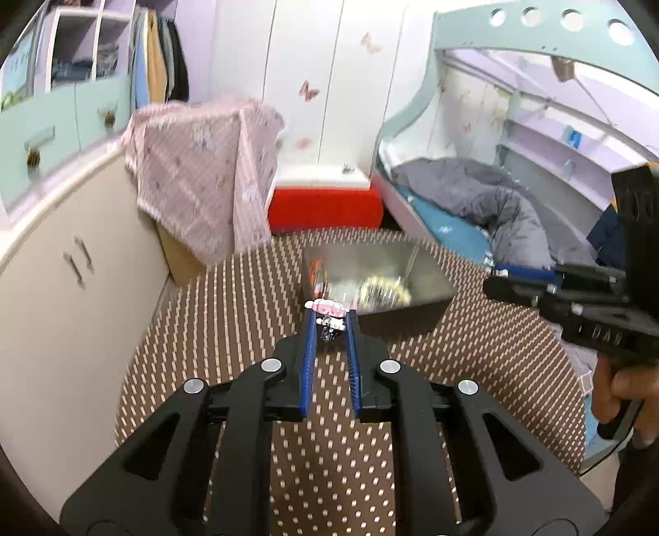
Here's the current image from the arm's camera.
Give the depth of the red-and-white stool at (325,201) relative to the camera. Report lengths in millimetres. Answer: approx. 1419 mm
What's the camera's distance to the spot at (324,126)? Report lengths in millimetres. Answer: approx. 1468 mm
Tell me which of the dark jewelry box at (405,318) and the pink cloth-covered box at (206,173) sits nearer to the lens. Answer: the dark jewelry box
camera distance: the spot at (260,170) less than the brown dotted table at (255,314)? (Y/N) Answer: N
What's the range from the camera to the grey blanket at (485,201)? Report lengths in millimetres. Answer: approx. 1020 mm
